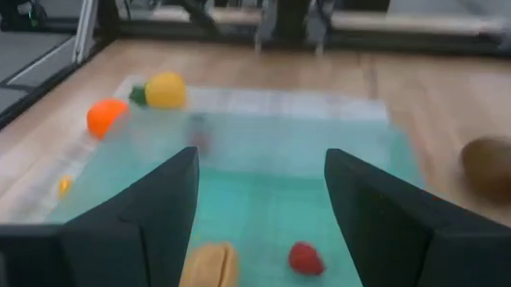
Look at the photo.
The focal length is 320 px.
forward gripper travel left to the brown kiwi @ (500, 172): 140 mm
Image up/down needed from the gripper's centerline for the brown kiwi @ (500, 172): down
finger-to-small red strawberry @ (304, 260) gap: 154 mm
the brown kiwi @ (500, 172) side relative to gripper (left/right): right
